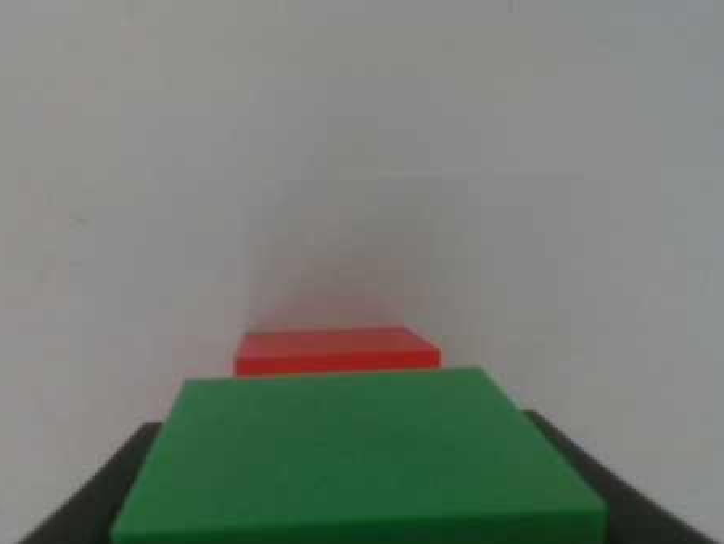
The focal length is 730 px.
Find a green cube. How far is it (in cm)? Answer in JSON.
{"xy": [375, 475], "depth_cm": 10.3}
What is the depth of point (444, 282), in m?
0.221
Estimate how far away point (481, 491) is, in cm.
9.6
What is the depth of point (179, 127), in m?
0.214
